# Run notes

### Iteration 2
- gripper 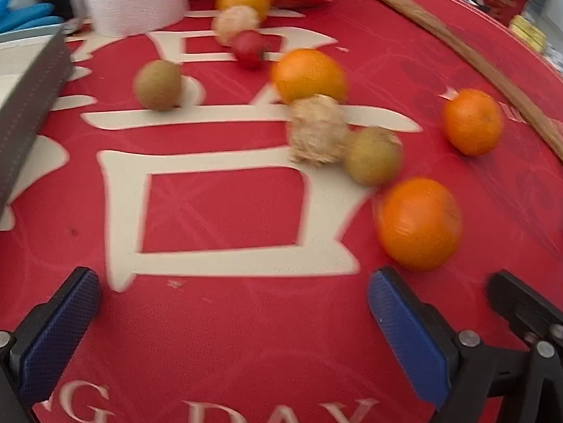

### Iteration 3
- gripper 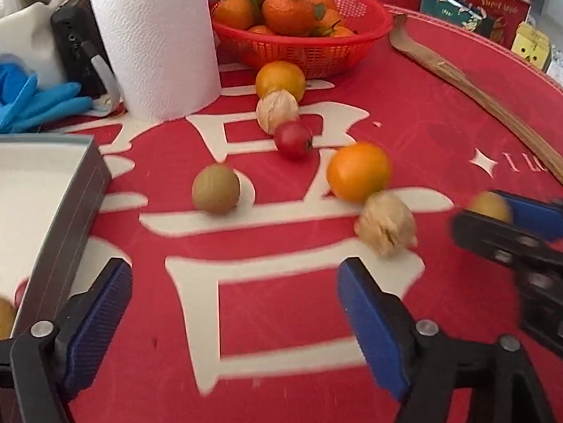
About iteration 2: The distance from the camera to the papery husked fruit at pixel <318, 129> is 0.129 m.
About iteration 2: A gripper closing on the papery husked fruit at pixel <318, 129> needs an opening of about 0.027 m.
